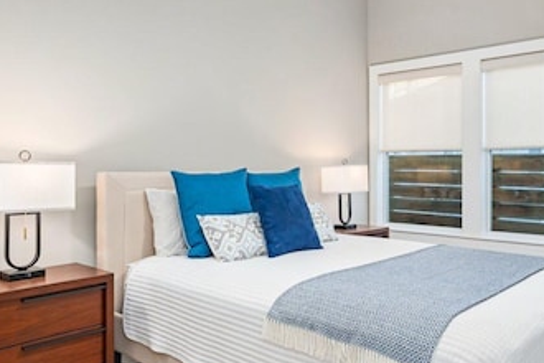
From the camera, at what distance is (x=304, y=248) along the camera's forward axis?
119 inches

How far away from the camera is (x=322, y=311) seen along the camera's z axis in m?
1.87

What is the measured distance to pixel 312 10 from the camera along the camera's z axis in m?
4.42

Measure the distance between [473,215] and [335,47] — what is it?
1.97 m

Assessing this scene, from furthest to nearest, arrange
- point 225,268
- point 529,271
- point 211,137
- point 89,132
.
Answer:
point 211,137 → point 89,132 → point 225,268 → point 529,271

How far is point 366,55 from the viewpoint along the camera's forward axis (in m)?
4.98

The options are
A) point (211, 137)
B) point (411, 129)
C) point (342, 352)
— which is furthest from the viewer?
point (411, 129)

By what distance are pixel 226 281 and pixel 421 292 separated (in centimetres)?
91

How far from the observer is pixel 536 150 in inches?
153

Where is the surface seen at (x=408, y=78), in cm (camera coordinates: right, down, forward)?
(130, -97, 467)

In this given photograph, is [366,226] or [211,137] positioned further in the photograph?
[366,226]

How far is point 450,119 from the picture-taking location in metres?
4.39

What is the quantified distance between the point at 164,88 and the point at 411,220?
8.80ft

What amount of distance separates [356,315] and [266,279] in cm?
63

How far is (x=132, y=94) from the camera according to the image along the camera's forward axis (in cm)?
327

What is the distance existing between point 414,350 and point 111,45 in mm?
2527

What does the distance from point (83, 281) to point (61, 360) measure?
364 mm

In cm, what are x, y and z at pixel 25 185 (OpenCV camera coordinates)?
(-107, 2, 237)

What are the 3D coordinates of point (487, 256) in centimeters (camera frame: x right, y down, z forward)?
(114, 40, 257)

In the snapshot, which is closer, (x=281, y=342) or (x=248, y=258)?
(x=281, y=342)

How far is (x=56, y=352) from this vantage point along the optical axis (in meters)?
2.46

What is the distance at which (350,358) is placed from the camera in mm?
1723

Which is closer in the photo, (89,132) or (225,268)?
(225,268)
